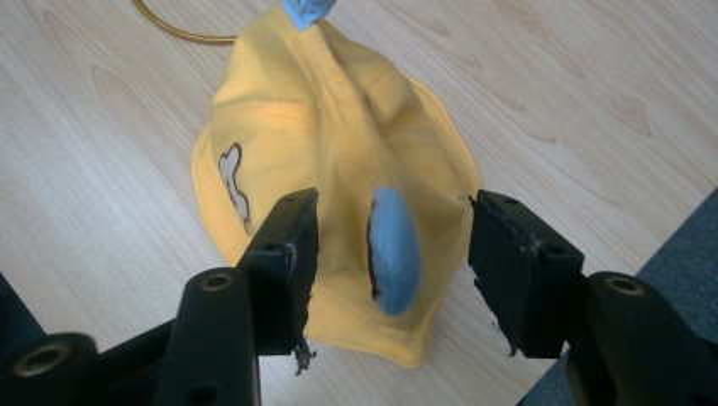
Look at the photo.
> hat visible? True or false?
true
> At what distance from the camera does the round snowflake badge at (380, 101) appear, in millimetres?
I can't answer that: there isn't a round snowflake badge in the photo.
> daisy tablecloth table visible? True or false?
false
